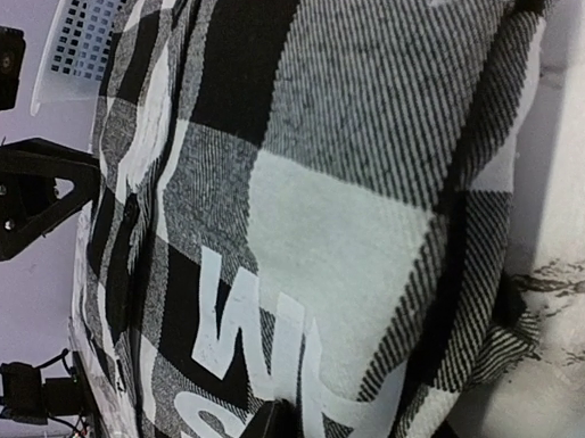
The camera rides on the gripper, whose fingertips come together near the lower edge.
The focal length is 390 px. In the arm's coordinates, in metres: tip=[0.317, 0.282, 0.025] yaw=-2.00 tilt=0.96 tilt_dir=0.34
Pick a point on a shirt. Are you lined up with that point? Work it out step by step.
Shirt: pixel (326, 142)
Where the gripper would land if it went straight down: (380, 404)
Error right in the picture ~ 0.029 m (as if seen from straight overhead; perspective puts the point's pixel left of the landing spot)
Error up in the picture ~ 0.057 m
Picture right, in the arm's axes = (cos(yaw), sin(yaw)) = (cos(-2.00), sin(-2.00)) = (-0.416, -0.909)
Picture up, in the arm's axes = (-sin(yaw), cos(yaw)) = (0.909, -0.416)
Move = error right * picture right + error up * picture up = 0.029 * (-0.416, -0.909) + 0.057 * (0.909, -0.416) = (0.040, -0.050) m
New position = tip + move = (0.317, 0.282) + (0.040, -0.050) = (0.357, 0.232) m
Distance to move = sqrt(0.040**2 + (-0.050)**2) = 0.064 m
Lined up (within 0.02 m)? 0.064 >= 0.02, so no
